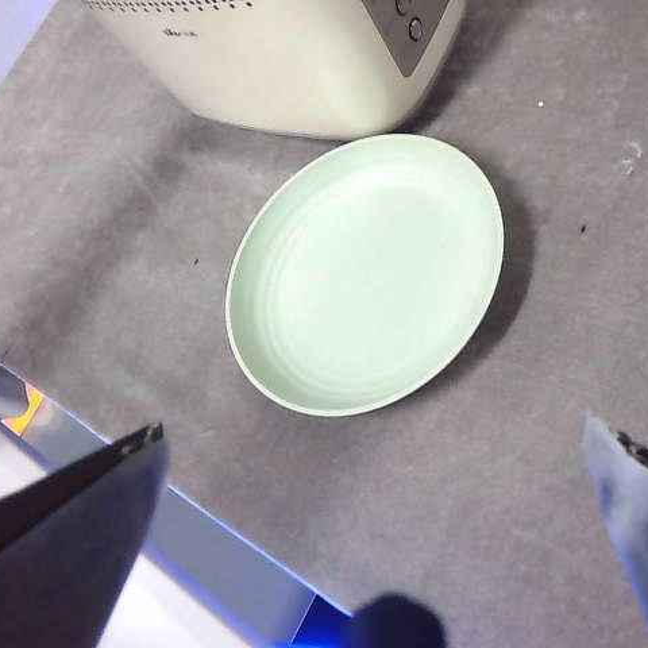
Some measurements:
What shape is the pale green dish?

Round, with a raised rim

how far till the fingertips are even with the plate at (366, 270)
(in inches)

11.1

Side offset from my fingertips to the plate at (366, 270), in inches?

0.4 left

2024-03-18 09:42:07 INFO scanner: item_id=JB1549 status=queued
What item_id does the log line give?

JB1549

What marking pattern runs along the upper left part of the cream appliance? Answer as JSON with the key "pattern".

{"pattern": "rows of small dark dots"}

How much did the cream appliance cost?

Can't tell from the photo

